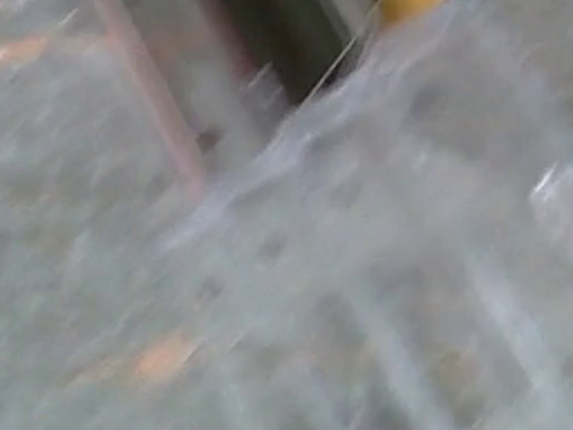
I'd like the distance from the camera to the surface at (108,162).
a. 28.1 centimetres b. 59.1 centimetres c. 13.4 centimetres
a. 28.1 centimetres
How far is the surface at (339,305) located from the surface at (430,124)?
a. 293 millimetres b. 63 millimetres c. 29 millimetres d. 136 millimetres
b. 63 millimetres
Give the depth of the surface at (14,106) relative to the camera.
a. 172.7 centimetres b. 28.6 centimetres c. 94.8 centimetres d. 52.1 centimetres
b. 28.6 centimetres
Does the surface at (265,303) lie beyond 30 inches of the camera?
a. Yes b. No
b. No
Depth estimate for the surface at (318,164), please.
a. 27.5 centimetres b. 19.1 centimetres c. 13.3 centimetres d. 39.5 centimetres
a. 27.5 centimetres
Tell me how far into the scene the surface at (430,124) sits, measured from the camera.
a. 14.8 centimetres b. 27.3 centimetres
b. 27.3 centimetres
